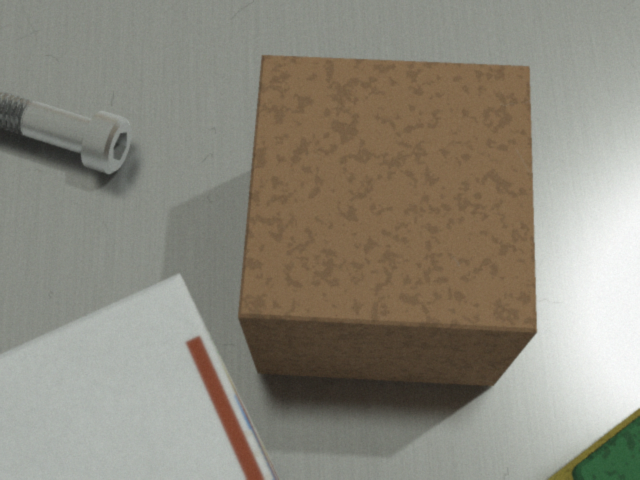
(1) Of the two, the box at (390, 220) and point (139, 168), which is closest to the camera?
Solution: The box at (390, 220)
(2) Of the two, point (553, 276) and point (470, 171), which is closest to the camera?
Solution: Point (470, 171)
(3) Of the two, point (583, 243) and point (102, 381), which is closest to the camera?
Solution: Point (102, 381)
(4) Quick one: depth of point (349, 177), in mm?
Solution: Approx. 225 millimetres
